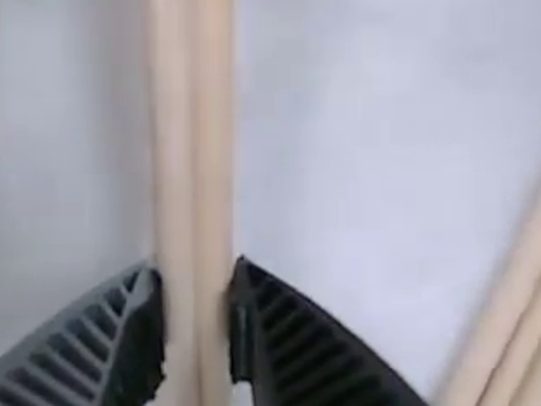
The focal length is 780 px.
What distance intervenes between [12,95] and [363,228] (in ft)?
0.224

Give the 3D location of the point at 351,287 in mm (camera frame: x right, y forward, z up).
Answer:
(15, 152, -16)

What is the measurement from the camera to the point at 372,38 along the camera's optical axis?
0.133 metres

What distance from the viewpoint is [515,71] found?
0.135 m

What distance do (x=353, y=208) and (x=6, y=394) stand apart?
7.1cm

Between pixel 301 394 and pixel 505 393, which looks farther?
pixel 505 393

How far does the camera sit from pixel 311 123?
5.47 inches

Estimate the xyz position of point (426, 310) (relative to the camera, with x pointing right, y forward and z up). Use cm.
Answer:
(2.9, 15.3, -2.0)

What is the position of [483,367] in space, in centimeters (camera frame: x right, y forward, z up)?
(4.0, 15.7, -3.1)

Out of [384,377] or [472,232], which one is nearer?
[384,377]

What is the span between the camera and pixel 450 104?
13.7 cm

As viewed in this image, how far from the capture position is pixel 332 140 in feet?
0.460

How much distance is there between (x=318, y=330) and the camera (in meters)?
0.114

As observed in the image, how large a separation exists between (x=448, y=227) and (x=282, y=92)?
0.039m

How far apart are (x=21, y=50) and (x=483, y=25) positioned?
7.9cm

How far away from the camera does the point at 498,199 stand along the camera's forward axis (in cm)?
14.4

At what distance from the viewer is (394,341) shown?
0.513 ft

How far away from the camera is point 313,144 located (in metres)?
0.140

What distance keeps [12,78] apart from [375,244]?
0.238 ft

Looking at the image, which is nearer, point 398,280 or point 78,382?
point 78,382
